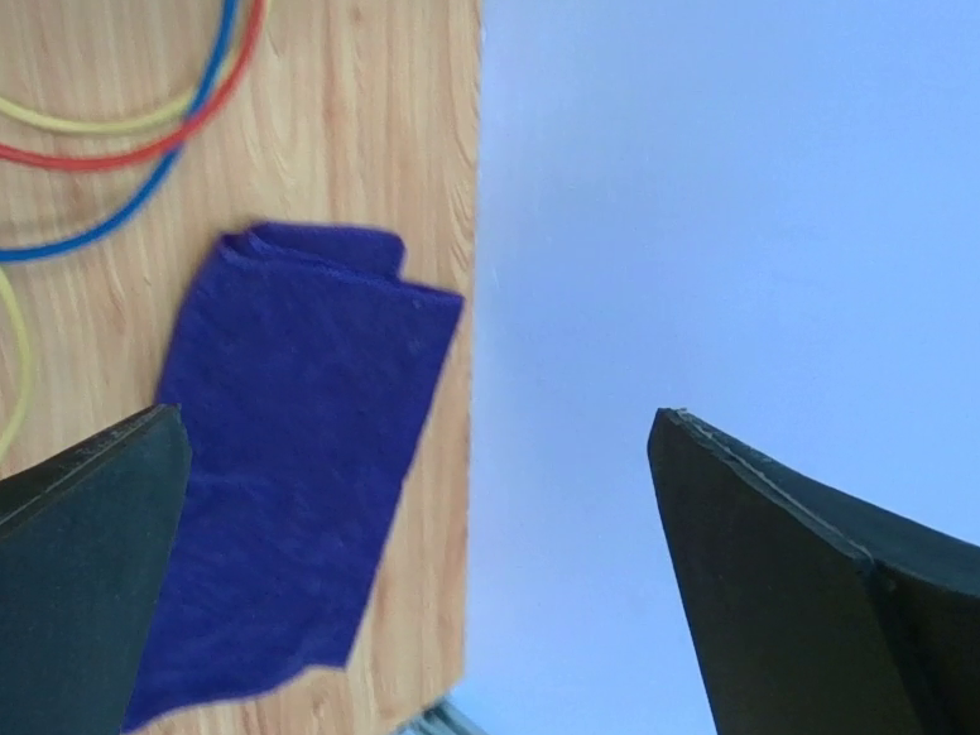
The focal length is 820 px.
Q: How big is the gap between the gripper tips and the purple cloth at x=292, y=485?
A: About 359 mm.
